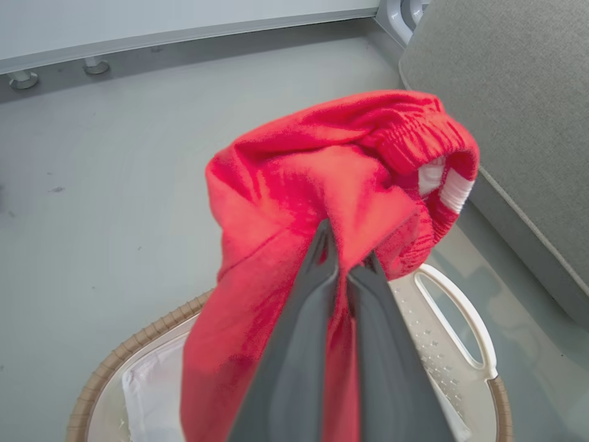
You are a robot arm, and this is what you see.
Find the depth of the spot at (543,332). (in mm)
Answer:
419 mm, roughly.
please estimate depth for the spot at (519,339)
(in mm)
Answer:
The depth is 412 mm.
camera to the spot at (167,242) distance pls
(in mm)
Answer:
412 mm or so.
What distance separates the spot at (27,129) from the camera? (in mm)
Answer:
457 mm, roughly.
